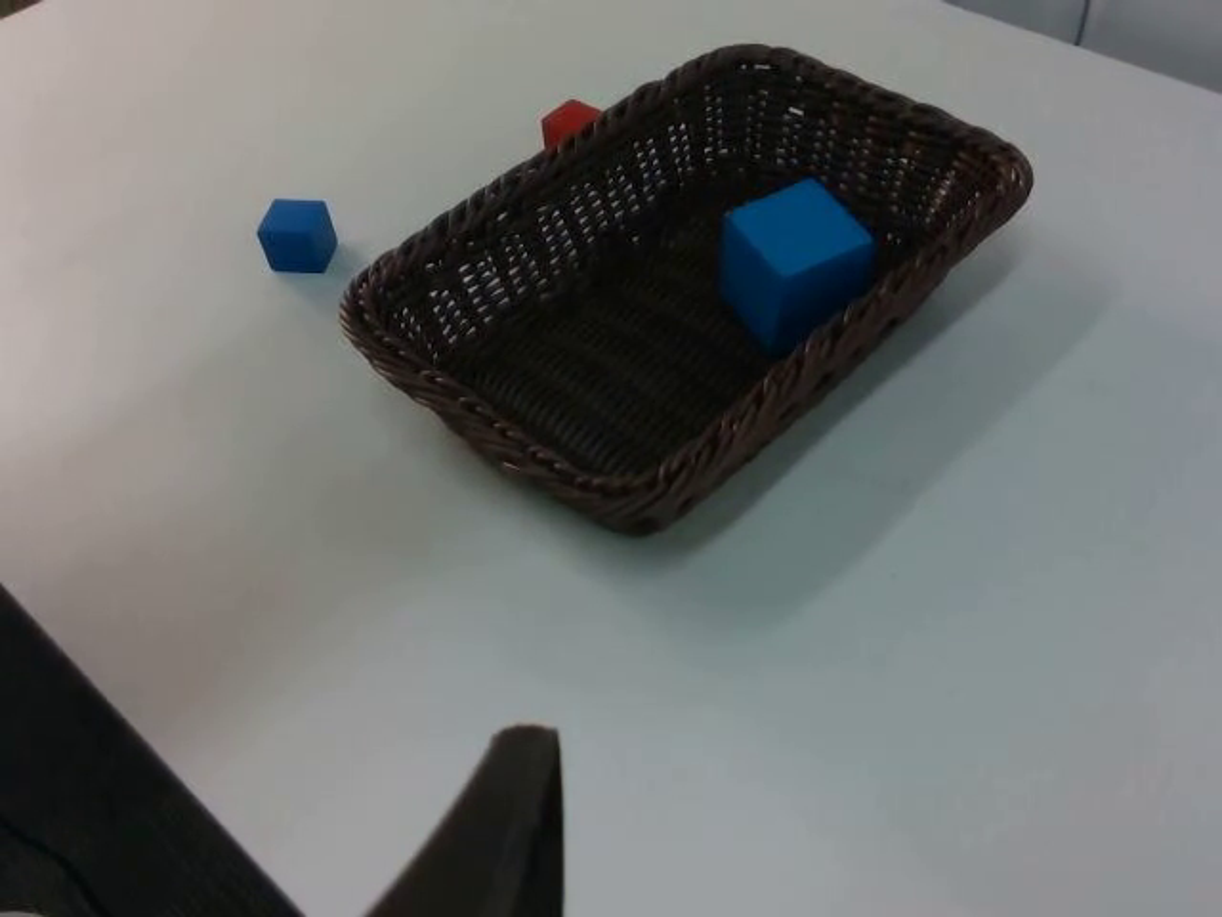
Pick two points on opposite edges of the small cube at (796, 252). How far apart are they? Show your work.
Real size ≈ 6.8 cm
Edge pixels: (731, 304), (846, 213)
Size in pixels = √((846 - 731)² + (304 - 213)²) = 147 px
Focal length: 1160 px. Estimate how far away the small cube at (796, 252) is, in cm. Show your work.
Depth = focal length · real size / size in pixels = 1160 · 6.8 / 147 = 53.7 cm
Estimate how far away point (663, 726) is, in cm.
43.5
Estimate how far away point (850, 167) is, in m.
0.61
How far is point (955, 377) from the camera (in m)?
0.55
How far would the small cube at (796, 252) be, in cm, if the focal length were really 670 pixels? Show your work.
Depth = focal length · real size / size in pixels = 670 · 6.8 / 147 = 31.0 cm
